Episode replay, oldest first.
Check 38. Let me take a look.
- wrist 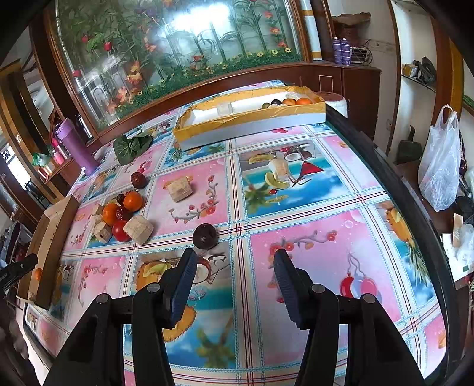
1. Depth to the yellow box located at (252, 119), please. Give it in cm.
~28.7 cm
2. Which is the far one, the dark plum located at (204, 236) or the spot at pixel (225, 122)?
The spot at pixel (225, 122)
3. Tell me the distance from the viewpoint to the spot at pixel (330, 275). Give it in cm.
~13.3 cm
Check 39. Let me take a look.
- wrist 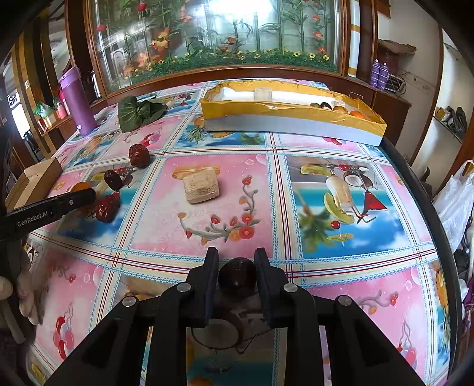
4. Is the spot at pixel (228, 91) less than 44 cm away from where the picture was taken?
Yes
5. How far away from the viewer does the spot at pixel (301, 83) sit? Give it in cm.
~37.7 cm
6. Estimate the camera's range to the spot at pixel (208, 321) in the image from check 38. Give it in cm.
~13.5 cm
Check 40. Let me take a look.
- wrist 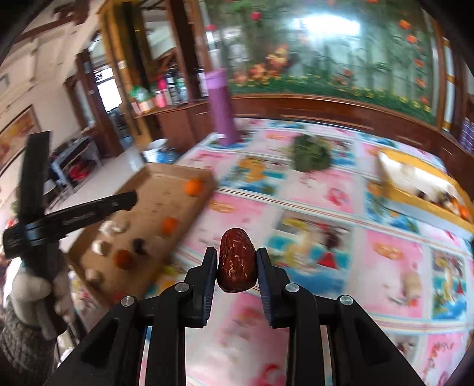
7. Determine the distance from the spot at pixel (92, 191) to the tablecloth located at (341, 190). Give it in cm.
~313.7 cm
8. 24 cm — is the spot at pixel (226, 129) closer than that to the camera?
No
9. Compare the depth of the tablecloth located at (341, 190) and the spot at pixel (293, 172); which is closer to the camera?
The tablecloth located at (341, 190)
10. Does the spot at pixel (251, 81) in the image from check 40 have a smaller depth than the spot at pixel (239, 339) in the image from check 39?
No
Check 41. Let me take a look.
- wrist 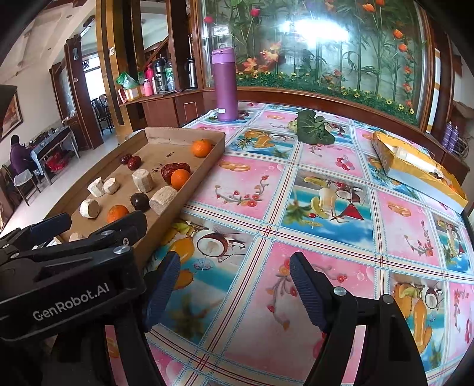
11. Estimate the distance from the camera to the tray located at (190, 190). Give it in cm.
~23.1 cm
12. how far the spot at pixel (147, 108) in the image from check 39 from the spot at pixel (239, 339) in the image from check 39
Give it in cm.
~40.4 cm
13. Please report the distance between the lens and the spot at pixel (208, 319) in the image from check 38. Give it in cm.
~13.5 cm
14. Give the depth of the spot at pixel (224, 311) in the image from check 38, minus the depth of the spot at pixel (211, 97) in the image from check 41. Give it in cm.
-114.5 cm
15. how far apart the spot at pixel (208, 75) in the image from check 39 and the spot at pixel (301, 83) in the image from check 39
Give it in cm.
~84.4 cm
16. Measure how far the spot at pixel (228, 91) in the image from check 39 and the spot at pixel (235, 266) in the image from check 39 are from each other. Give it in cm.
~36.9 cm
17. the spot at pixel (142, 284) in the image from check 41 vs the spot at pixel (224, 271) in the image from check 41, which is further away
The spot at pixel (224, 271) in the image from check 41
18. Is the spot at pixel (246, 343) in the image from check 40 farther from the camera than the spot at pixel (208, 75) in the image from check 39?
No
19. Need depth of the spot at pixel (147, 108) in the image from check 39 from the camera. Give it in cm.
~31.0 cm
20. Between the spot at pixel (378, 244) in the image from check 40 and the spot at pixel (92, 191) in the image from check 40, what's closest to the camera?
The spot at pixel (378, 244) in the image from check 40
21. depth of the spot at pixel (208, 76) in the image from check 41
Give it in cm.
~121.7 cm
